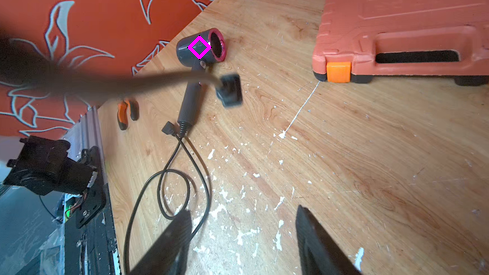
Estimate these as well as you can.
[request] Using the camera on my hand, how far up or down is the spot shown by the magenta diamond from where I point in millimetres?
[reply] 17 millimeters up
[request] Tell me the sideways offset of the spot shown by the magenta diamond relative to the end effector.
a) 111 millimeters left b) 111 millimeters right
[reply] a
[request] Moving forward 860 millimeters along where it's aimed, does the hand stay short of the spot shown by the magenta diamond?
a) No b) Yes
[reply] a
